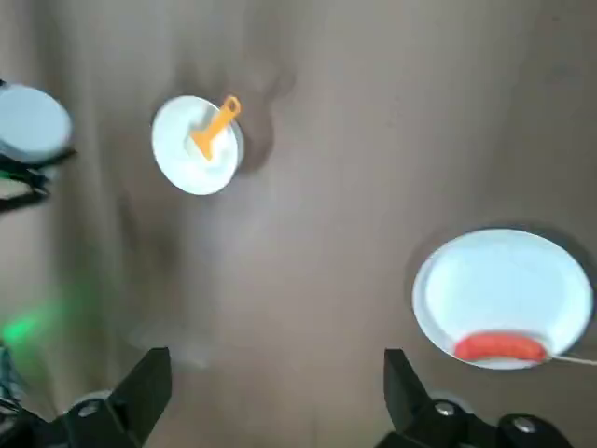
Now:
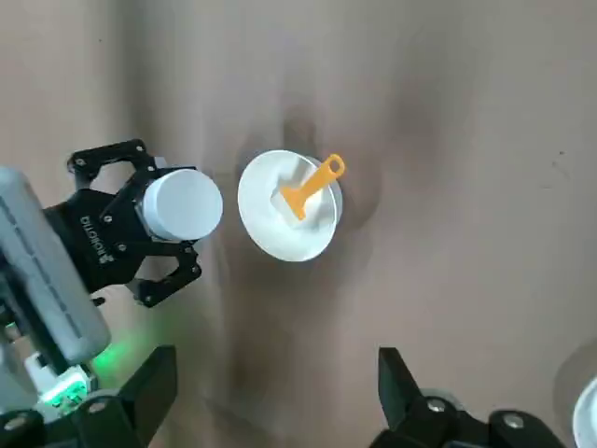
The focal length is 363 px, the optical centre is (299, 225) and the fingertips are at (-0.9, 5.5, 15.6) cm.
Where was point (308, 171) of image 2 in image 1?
[213, 115]
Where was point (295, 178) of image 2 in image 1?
[203, 124]
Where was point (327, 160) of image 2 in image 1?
[226, 102]
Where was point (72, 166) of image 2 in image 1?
out of view
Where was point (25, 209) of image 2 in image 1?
out of view
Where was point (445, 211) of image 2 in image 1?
[322, 146]
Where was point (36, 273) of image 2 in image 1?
out of view
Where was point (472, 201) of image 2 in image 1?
[340, 137]
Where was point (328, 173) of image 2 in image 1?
[228, 113]
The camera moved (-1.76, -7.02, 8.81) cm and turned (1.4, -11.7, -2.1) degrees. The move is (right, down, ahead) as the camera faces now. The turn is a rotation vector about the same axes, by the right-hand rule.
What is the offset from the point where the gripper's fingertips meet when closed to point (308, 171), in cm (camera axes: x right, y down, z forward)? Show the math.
In image 1: (213, 115)
Lens distortion: small
Corrected for the turn = (213, 115) rotated by (-1.4, 11.7, 2.1) degrees = (293, 126)
Disparity in y = 126 − 171 = -45 px
Pixels from centre = 126 − 225 = -99 px
Depth = (focal length × move down − pixels from centre × move ahead) ÷ disparity = (363 × (-7.02) − (-99) × 8.81) ÷ (-45) = (-2548.26 − (-872.19)) ÷ (-45) = -1676.07 ÷ (-45) = 37.2 cm
Right of the camera = (x − centre x) × depth ÷ focal length = (308 − 299) × 37.2 ÷ 363 = 0.9 cm
Down from the camera = (y − centre y) × depth ÷ focal length = (171 − 225) × 37.2 ÷ 363 = -5.5 cm
Offset = (right, down, depth) − fingertips = (0.9, -5.5, 37.2) − (-0.9, 5.5, 15.6) = (1.8, -11.0, 21.6) cm
Between the fingers? no
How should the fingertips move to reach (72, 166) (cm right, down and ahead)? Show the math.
In image 1: out of view, so can't triangulate
Estimated depth ≈ 26.6 cm
Right of the camera ≈ -16.9 cm
Down from the camera ≈ -4.4 cm
Offset = (right, down, depth) − fingertips = (-16.9, -4.4, 26.6) − (-0.9, 5.5, 15.6) = (-16.0, -9.9, 11.0) cm
Between the fingers? no
